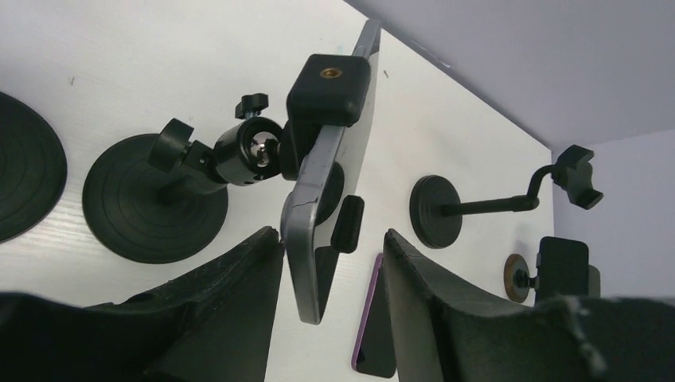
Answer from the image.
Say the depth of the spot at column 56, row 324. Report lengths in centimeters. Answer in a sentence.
Along the camera's viewing axis, the spot at column 56, row 324 is 3.8 cm out.
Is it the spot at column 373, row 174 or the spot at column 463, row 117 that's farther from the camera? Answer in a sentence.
Of the spot at column 373, row 174 and the spot at column 463, row 117, the more remote from the camera is the spot at column 463, row 117.
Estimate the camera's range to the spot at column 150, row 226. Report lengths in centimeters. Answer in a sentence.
The photo places the spot at column 150, row 226 at a depth of 28.1 cm.
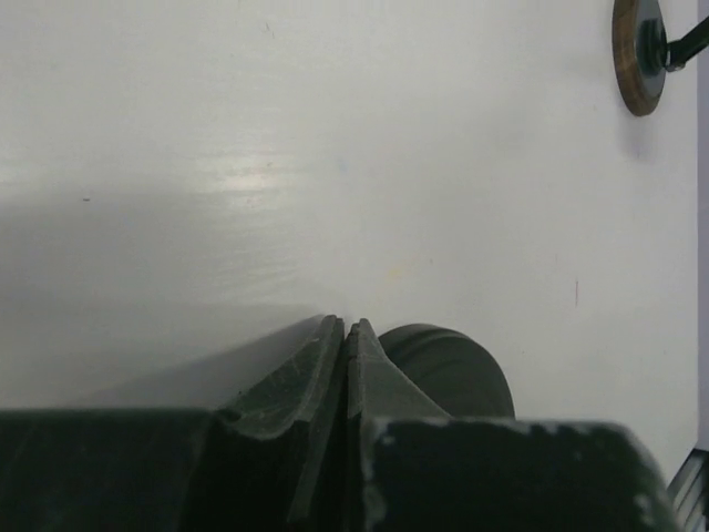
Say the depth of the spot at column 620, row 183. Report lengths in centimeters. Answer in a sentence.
Along the camera's viewing axis, the spot at column 620, row 183 is 32.8 cm out.
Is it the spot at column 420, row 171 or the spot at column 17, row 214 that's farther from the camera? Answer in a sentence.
Of the spot at column 420, row 171 and the spot at column 17, row 214, the more remote from the camera is the spot at column 420, row 171.
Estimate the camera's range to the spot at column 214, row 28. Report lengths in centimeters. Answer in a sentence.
The photo places the spot at column 214, row 28 at a depth of 12.6 cm.
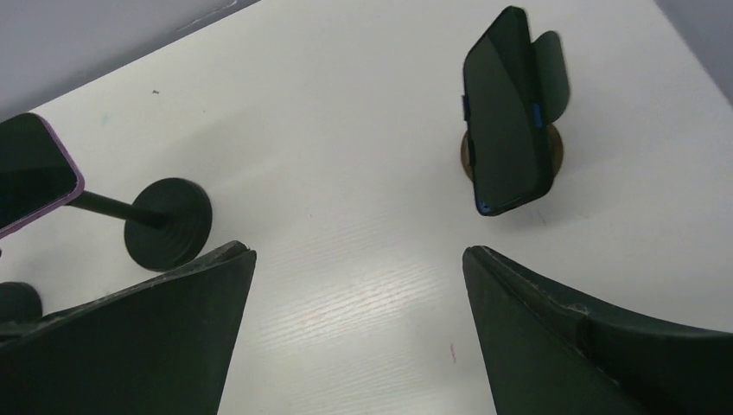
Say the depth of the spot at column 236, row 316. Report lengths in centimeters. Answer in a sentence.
Along the camera's viewing axis, the spot at column 236, row 316 is 13.1 cm out.
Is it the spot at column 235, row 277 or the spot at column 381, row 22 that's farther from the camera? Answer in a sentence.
Of the spot at column 235, row 277 and the spot at column 381, row 22, the more remote from the camera is the spot at column 381, row 22.
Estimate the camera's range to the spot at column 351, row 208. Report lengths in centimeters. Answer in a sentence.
The photo places the spot at column 351, row 208 at a depth of 39.0 cm.
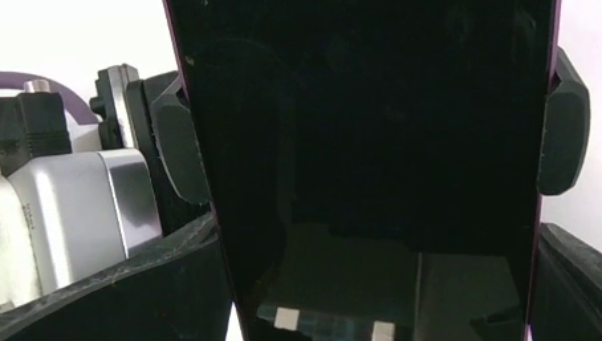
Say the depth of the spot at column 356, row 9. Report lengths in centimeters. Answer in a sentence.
Along the camera's viewing axis, the spot at column 356, row 9 is 9.6 cm out.
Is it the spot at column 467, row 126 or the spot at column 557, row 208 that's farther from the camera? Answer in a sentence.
Of the spot at column 467, row 126 and the spot at column 557, row 208, the more remote from the camera is the spot at column 557, row 208.
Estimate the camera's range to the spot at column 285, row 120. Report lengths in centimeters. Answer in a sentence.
The photo places the spot at column 285, row 120 at a depth of 10.9 cm.
